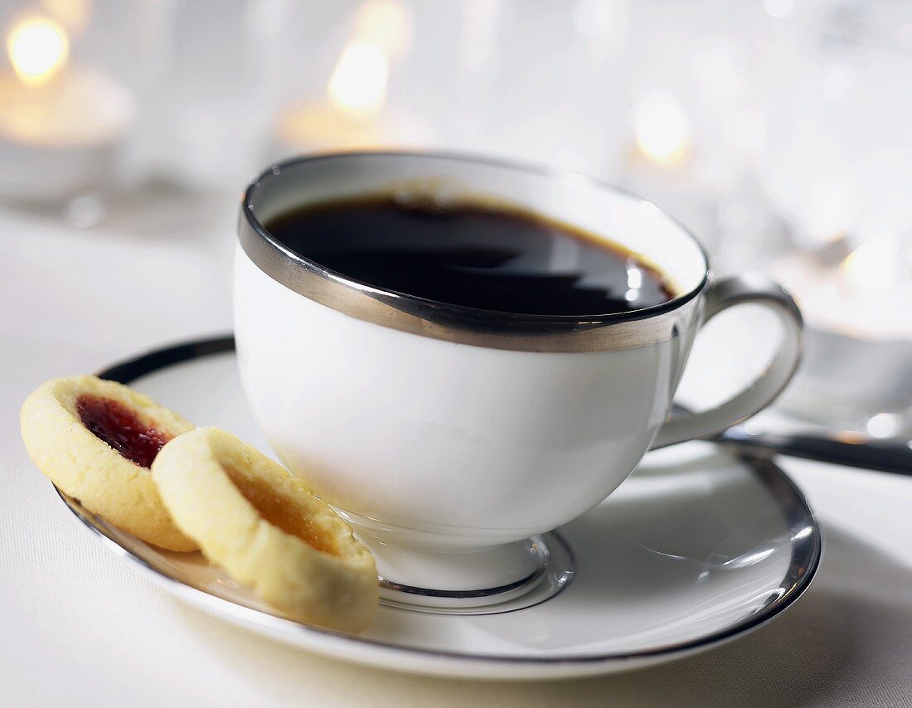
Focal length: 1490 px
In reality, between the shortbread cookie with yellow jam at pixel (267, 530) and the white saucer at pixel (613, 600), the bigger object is the white saucer.
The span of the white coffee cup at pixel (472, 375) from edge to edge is 9.8 centimetres.
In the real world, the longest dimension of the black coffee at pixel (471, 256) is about 8.5 centimetres.
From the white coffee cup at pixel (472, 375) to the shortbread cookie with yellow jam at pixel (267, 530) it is 4.4 centimetres.
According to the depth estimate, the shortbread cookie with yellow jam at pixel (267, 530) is 23.9 centimetres from the camera.
